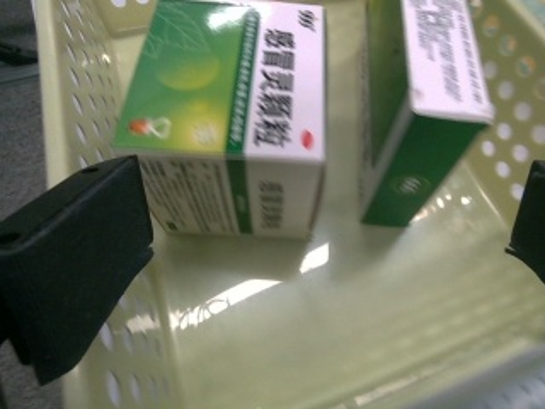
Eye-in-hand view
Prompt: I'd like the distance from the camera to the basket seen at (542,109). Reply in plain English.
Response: That's 163 mm.

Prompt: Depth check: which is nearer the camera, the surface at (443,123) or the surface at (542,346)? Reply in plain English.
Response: The nearer one is the surface at (542,346).

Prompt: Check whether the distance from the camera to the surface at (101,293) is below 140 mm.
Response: yes

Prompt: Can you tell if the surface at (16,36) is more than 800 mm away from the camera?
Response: yes

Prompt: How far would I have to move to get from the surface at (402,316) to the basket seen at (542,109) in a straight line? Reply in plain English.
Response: About 120 mm apart.

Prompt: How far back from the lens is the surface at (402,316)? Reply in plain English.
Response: Roughly 180 mm from the viewpoint.

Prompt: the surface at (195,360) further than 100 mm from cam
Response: yes

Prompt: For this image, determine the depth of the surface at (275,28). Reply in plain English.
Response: 159 mm or so.

